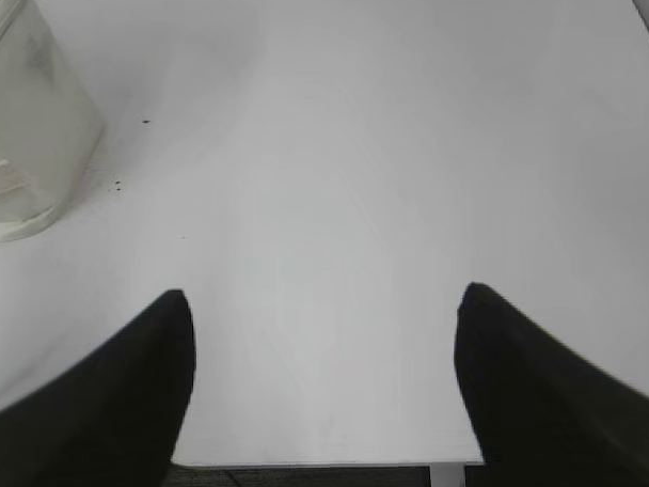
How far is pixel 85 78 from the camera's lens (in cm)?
47.0

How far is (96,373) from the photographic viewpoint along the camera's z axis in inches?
3.37

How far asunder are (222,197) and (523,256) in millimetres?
224

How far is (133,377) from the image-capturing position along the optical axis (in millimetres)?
90

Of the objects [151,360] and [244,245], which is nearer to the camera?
[151,360]

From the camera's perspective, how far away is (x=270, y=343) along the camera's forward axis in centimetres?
34.4

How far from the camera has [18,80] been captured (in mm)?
326

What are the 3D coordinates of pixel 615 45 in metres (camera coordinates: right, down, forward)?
(0.257, -0.175, 0.456)

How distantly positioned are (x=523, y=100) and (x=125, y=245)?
336mm

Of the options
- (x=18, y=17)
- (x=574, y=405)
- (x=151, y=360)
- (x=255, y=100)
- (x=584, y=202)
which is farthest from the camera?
(x=255, y=100)

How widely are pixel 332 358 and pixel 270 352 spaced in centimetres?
4.0

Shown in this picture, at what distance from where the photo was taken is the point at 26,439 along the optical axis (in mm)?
69

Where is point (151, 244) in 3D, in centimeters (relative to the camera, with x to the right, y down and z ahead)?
(-12.6, 0.0, 38.5)

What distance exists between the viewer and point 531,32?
469 mm

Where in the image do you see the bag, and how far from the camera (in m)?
(27, 124), 0.340 m

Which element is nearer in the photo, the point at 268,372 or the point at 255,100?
the point at 268,372

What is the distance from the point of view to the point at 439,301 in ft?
1.155

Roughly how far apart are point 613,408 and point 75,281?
36.9 centimetres
